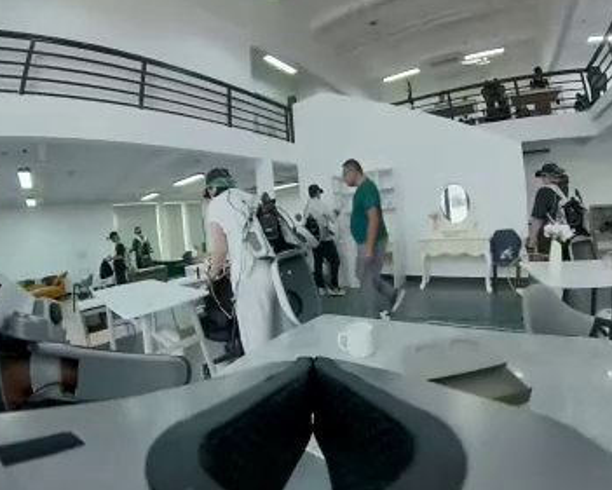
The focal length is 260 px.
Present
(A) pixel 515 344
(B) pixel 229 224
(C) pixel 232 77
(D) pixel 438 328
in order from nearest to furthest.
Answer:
(A) pixel 515 344 < (D) pixel 438 328 < (B) pixel 229 224 < (C) pixel 232 77

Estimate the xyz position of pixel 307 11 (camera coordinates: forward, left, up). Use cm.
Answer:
(493.2, -0.2, 557.2)

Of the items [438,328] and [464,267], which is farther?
[464,267]

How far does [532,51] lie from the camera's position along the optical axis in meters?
4.853

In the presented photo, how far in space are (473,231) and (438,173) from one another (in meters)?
1.031

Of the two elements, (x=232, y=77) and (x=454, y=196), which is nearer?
(x=454, y=196)

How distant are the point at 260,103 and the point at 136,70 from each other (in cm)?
247.1

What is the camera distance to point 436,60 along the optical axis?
6.104 metres

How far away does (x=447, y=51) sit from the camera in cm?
589.1

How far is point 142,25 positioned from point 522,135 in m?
6.901

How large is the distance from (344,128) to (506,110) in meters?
3.504

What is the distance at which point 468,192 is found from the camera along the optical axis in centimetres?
351.1

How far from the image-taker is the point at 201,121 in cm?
348.5

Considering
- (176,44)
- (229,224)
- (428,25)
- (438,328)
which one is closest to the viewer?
(438,328)

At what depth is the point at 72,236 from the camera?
5.183 metres

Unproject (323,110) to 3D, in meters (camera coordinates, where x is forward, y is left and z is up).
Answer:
(4.613, -0.324, 2.554)

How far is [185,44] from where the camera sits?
347.1 centimetres

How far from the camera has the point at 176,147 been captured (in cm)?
327.1

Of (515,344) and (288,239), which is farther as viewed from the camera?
(288,239)

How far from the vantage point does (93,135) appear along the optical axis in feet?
8.032

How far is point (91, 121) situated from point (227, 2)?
12.286 feet

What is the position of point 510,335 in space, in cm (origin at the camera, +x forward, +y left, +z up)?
(75.6, -70.6, -32.8)

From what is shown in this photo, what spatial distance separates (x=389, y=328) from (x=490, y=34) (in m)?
8.645
